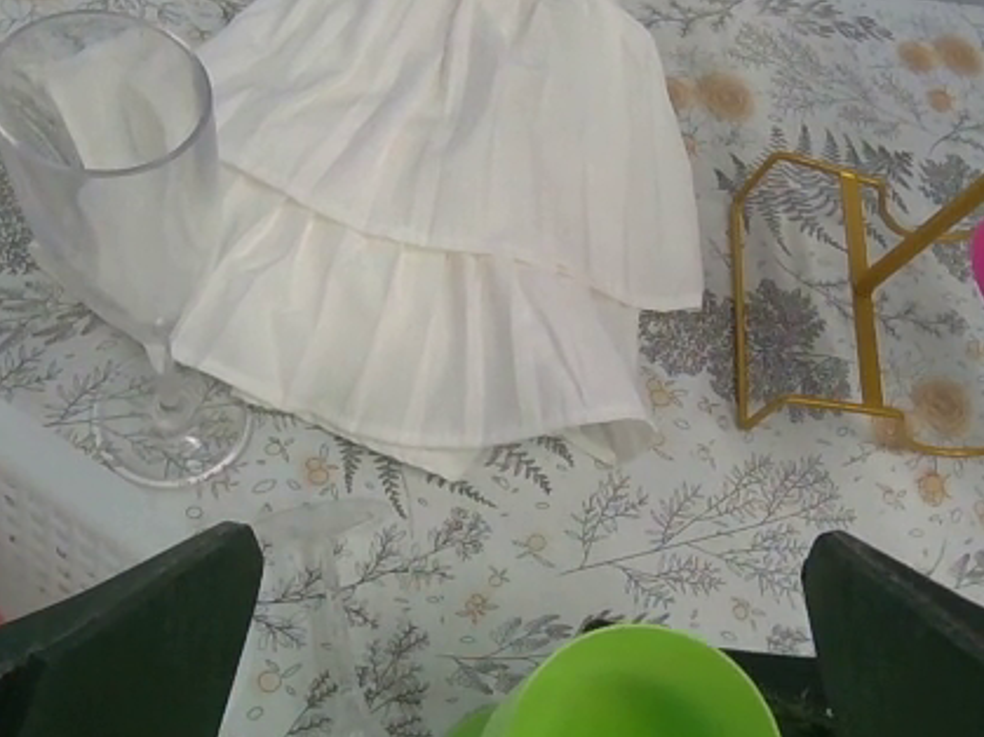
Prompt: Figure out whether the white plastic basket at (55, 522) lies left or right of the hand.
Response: Left.

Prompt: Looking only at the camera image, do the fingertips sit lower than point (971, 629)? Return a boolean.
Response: False.

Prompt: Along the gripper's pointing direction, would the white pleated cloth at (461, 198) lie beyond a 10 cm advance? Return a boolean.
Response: True

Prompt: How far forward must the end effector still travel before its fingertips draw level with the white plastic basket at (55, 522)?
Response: 8.8 cm.

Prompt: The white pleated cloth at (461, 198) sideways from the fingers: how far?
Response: Left: 3.5 cm.

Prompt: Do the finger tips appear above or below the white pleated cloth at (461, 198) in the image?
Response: Below.

